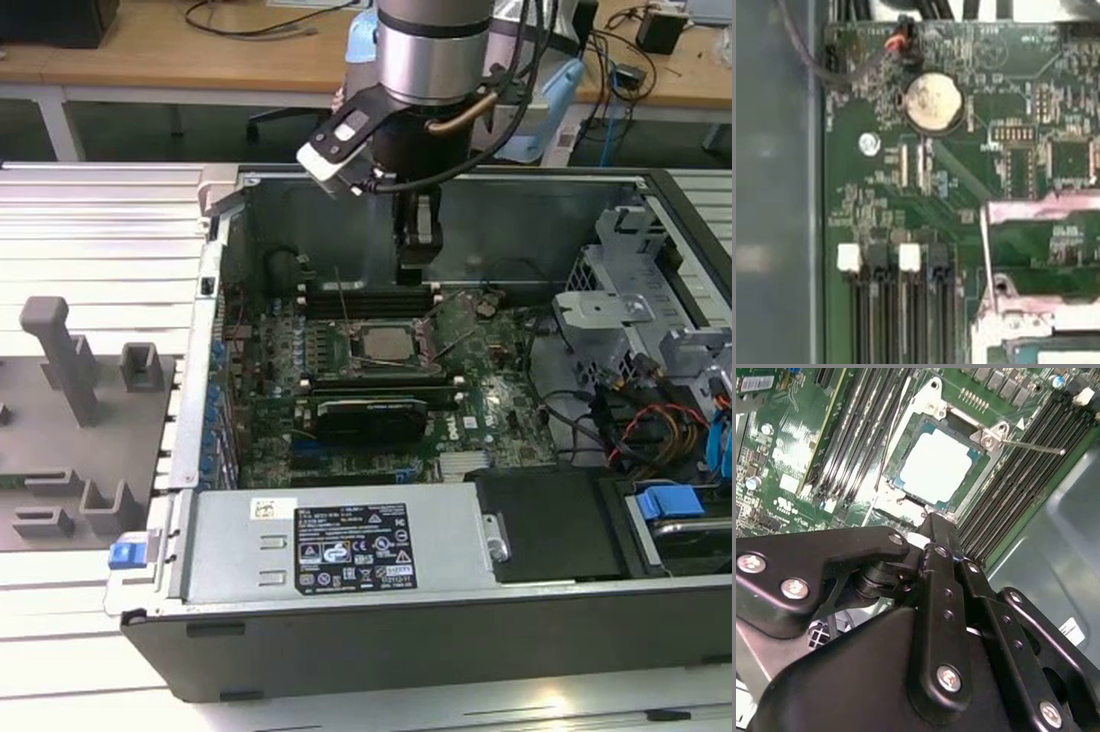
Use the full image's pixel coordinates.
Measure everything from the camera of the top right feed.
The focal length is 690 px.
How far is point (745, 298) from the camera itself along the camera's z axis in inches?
7.96

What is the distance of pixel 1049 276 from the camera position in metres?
0.246

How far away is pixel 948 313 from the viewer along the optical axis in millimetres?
250

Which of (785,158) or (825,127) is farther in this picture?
(825,127)

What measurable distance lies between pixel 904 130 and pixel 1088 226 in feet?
0.248

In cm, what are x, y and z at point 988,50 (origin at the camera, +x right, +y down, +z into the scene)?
(2.6, -4.8, 25.4)

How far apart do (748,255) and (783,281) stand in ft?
0.088

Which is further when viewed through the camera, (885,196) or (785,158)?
(885,196)

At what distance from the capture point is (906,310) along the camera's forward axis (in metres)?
0.251

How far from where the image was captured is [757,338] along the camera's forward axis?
0.209m

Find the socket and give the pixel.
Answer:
(1000, 359)

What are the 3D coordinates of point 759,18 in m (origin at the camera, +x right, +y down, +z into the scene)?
(-0.045, -0.048, 0.216)

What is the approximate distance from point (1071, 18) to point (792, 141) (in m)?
0.113

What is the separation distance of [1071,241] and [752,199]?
4.31 inches

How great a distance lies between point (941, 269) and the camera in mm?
242

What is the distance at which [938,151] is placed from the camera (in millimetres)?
255

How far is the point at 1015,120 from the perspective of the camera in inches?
9.88
